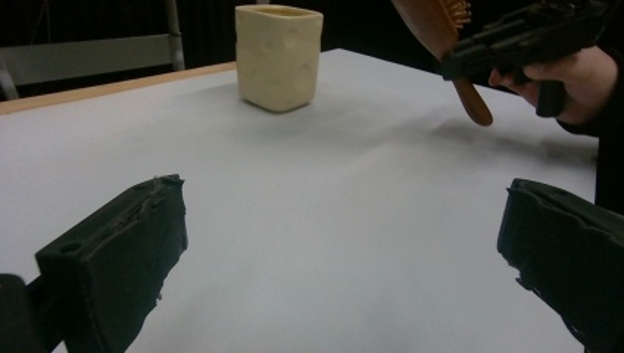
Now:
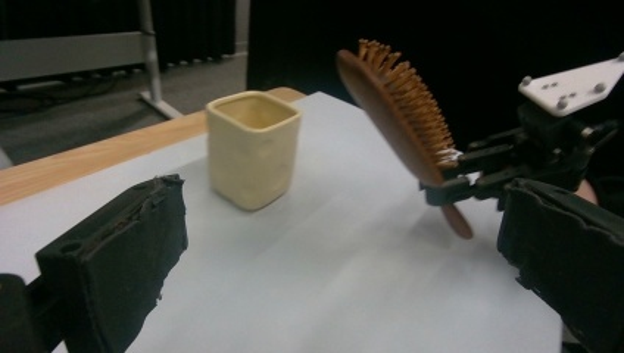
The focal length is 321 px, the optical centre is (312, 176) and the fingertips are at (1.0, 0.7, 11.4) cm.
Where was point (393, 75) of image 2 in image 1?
out of view
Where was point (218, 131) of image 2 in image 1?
[247, 27]
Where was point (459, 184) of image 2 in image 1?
[474, 52]
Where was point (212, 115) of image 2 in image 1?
[241, 12]
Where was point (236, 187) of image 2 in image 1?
[262, 86]
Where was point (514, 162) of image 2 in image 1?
[528, 28]
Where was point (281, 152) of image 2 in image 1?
[306, 48]
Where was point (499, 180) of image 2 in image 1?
[514, 41]
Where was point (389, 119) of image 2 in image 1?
out of view
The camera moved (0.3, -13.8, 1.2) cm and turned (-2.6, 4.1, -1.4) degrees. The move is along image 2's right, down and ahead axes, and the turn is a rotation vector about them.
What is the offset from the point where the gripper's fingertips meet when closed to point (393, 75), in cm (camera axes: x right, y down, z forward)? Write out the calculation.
Match in image 1: out of view, so can't triangulate
Depth ≈ 24.8 cm
Right of the camera = (x − centre x) × depth / focal length = (393 − 312) × 24.8 / 321 = 6.3 cm
Down from the camera = (y − centre y) × depth / focal length = (75 − 176) × 24.8 / 321 = -7.8 cm
Offset = (right, down, depth) − fingertips = (6.3, -7.8, 24.8) − (1.0, 0.7, 11.4) = (5.3, -8.5, 13.4) cm
If I closed now, would that point be between the fingertips? no
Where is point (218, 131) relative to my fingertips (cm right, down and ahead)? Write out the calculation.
Match in image 1: (247, 27)
Lens distortion: small
Corrected for the turn = (247, 27) rotated by (2.6, -4.1, 1.4) degrees = (225, 4)
Shift in y = 4 − 131 = -127 px
Pixels from centre = 4 − 176 = -172 px
Depth = (focal length × move down − pixels from centre × move ahead) / shift = (321 × (-13.8) − (-172) × 1.2) / (-127) = (-4429.8 − (-206.4)) / (-127) = -4223.4 / (-127) = 33.3 cm
Right of the camera = (x − centre x) × depth / focal length = (218 − 312) × 33.3 / 321 = -9.8 cm
Down from the camera = (y − centre y) × depth / focal length = (131 − 176) × 33.3 / 321 = -4.7 cm
Offset = (right, down, depth) − fingertips = (-9.8, -4.7, 33.3) − (1.0, 0.7, 11.4) = (-10.8, -5.4, 21.9) cm
If I closed now, would that point be between the fingertips? no
